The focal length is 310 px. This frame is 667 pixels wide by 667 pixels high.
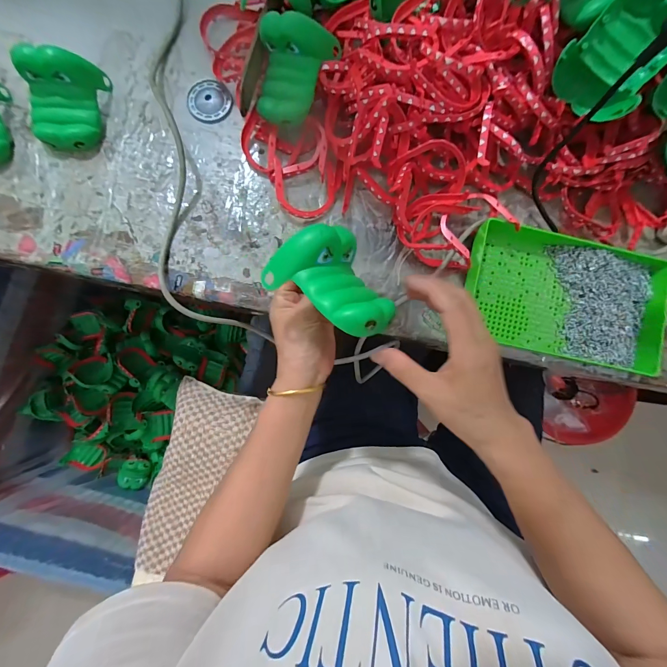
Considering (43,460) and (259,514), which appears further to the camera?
(43,460)

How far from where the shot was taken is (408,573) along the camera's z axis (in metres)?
0.20

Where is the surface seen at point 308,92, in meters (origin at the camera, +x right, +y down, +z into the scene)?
(-0.028, -0.272, 0.347)

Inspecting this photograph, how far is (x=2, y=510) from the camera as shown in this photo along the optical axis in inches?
26.62

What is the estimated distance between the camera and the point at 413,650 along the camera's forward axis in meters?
0.16

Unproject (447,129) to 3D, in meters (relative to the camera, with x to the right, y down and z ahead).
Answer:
(0.143, -0.256, 0.387)

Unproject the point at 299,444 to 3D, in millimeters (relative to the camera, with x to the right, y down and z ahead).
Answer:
(-35, 114, 317)

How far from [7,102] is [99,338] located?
1.729 feet

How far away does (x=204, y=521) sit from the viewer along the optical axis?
29.7cm

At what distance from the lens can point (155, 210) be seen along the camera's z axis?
1.264 feet

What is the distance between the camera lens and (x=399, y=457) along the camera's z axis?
0.40 meters

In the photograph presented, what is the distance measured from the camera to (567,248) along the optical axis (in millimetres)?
390

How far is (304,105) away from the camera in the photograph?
1.151ft

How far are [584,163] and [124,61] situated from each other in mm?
580

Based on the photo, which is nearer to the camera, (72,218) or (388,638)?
(388,638)

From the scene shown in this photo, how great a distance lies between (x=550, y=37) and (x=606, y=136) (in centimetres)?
13.9

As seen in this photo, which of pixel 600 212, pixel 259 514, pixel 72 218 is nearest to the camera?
pixel 259 514

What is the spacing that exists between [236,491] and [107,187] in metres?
0.39

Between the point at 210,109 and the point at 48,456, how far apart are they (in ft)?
3.33

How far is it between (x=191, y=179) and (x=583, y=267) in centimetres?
50.7

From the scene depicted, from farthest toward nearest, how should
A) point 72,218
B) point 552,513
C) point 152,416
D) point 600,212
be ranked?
1. point 152,416
2. point 600,212
3. point 72,218
4. point 552,513

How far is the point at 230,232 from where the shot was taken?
0.39 meters
